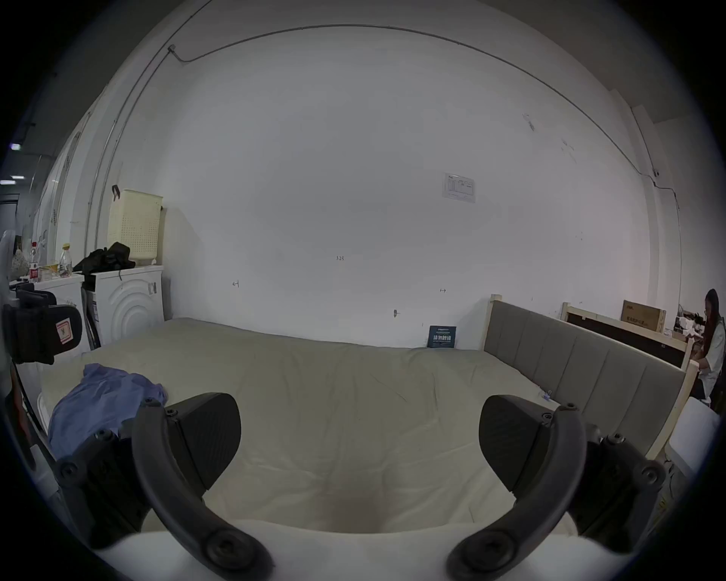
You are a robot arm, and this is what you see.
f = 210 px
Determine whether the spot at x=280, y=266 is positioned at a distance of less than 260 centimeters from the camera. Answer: yep
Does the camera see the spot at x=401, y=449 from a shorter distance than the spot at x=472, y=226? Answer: yep
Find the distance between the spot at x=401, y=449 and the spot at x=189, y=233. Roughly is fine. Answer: Straight line: 165 centimeters.
